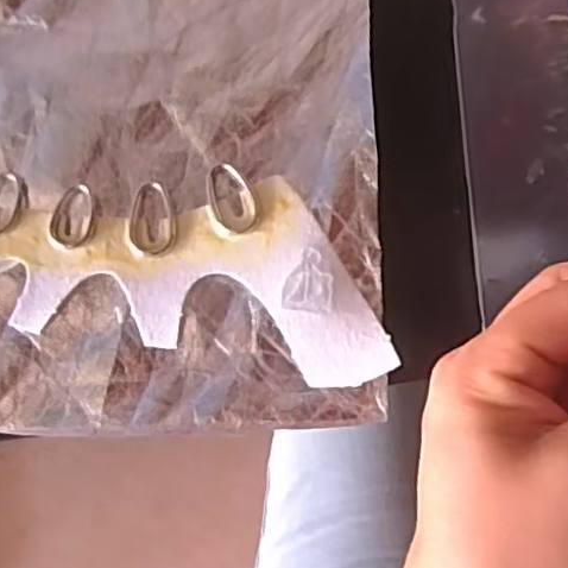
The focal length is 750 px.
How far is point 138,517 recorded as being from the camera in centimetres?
102.2

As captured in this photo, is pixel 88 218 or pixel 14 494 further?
pixel 14 494

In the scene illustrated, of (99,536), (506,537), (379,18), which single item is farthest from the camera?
(99,536)

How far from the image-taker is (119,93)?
336 millimetres

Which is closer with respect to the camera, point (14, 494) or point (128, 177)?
point (128, 177)

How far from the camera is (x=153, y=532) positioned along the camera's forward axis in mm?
1018

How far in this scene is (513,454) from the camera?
18.2cm

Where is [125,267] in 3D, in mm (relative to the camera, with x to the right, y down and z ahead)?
(-66, -7, 319)

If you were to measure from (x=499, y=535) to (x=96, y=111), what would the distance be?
249 millimetres

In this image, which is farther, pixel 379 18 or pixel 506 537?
pixel 379 18

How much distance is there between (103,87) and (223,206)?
7.8cm

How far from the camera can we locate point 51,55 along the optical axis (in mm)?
341

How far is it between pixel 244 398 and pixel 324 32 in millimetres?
162

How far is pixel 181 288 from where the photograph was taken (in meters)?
0.32

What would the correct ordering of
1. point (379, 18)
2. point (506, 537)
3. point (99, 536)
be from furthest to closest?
point (99, 536) > point (379, 18) > point (506, 537)

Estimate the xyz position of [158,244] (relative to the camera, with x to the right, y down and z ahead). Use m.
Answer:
(-0.053, -0.017, 0.320)

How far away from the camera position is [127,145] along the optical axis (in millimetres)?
332

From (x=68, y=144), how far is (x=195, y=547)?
0.80 metres

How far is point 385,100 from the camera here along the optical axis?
314mm

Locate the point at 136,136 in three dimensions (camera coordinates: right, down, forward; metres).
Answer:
(-0.064, -0.064, 0.332)

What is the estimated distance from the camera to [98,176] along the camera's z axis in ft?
1.08

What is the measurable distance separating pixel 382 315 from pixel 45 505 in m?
0.90

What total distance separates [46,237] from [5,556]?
87.6 cm
